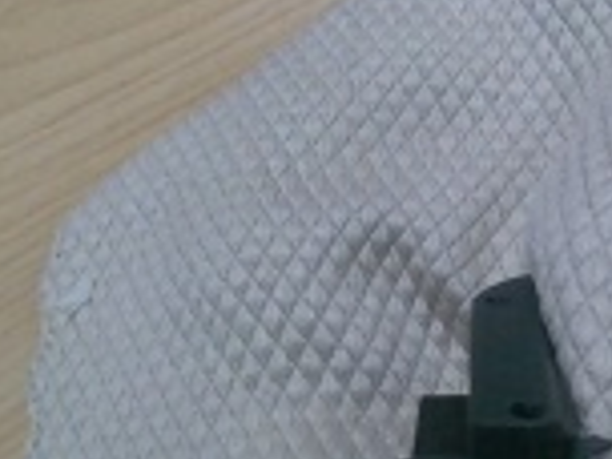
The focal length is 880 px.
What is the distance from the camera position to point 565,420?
0.239 ft

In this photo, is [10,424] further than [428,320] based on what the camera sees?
Yes

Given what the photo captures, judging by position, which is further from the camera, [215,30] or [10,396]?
[215,30]

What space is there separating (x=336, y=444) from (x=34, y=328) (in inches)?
2.21

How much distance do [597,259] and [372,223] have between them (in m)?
0.030

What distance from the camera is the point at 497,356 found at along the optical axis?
3.22 inches

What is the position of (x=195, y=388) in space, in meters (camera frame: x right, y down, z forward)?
(-0.012, 0.018, 0.104)

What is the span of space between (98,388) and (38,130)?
2.51 inches

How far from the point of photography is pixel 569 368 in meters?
0.083

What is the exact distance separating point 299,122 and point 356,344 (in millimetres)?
37

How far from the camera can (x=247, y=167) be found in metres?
0.122

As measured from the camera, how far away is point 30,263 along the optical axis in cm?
14.5

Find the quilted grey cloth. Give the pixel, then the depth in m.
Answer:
[444, 183], 0.110 m

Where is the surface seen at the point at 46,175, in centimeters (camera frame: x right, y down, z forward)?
(-4.0, -0.8, 15.3)

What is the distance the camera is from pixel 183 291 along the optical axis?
0.111 metres

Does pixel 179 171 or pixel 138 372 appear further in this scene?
pixel 179 171

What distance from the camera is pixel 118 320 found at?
4.49 inches

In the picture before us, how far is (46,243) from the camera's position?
0.146 metres
